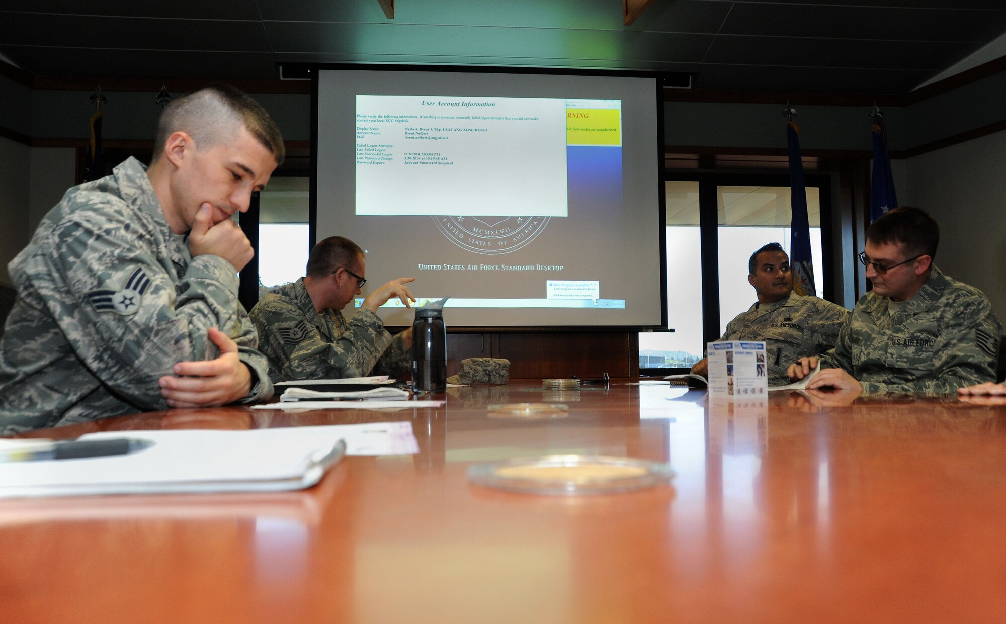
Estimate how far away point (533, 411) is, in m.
0.967
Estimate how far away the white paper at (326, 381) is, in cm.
145.3
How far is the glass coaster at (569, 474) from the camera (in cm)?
39.1
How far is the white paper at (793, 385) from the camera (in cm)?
162.7
